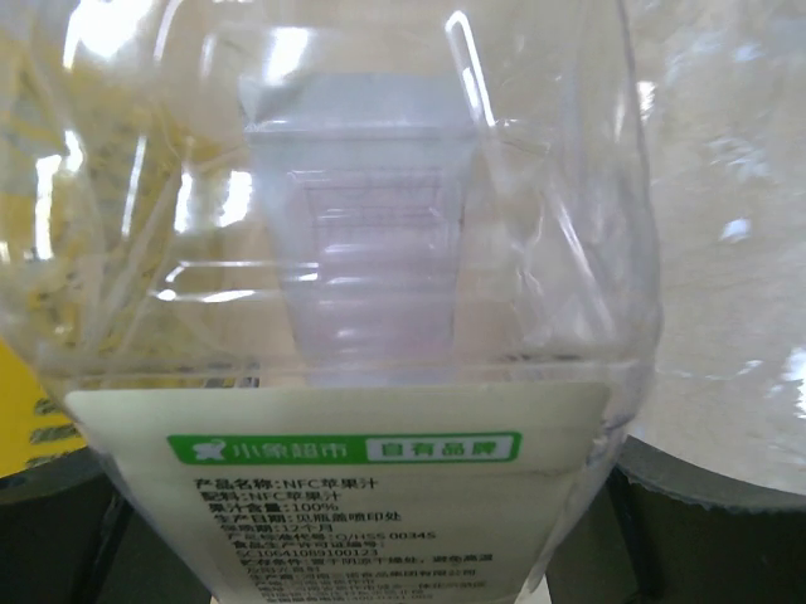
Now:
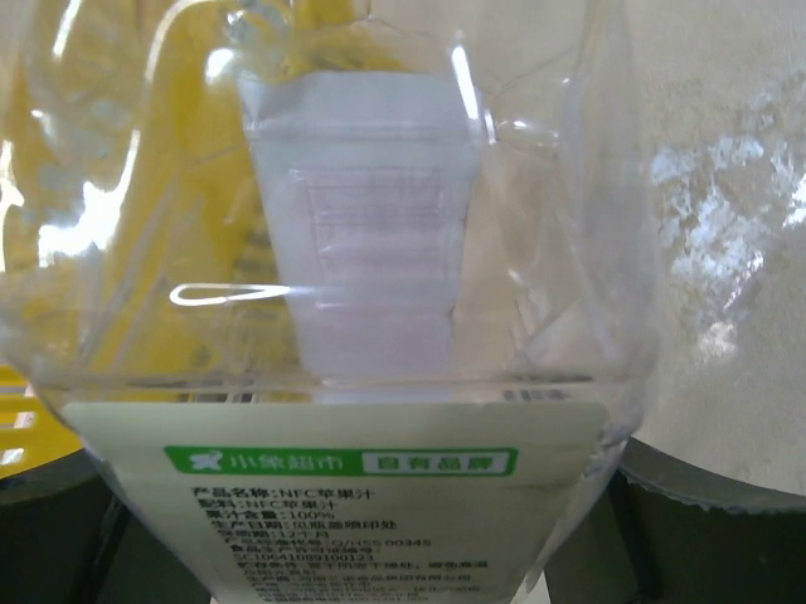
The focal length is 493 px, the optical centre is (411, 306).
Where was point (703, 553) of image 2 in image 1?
on the gripper
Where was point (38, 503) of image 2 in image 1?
on the gripper
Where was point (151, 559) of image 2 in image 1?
on the gripper
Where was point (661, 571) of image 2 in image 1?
on the gripper
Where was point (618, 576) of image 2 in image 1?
on the gripper
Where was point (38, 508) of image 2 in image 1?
on the gripper
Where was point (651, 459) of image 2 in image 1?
on the gripper
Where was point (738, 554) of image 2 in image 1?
on the gripper
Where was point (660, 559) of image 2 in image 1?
on the gripper
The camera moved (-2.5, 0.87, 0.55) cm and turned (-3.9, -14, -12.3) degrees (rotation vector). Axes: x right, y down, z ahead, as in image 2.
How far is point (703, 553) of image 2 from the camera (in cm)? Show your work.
In image 1: it moves with the camera, so can't triangulate
Depth ≈ 5.4 cm
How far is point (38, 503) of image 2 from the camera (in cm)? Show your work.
In image 1: it moves with the camera, so can't triangulate
Depth ≈ 6.3 cm
